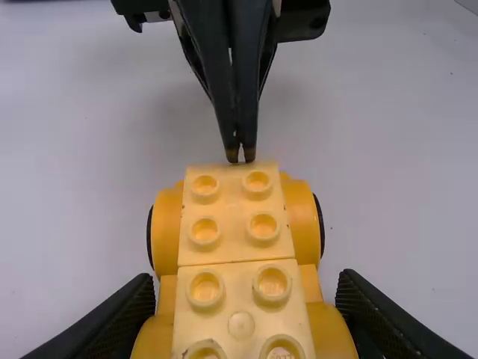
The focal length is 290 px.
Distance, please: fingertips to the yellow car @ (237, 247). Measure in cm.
About 2.2 cm.
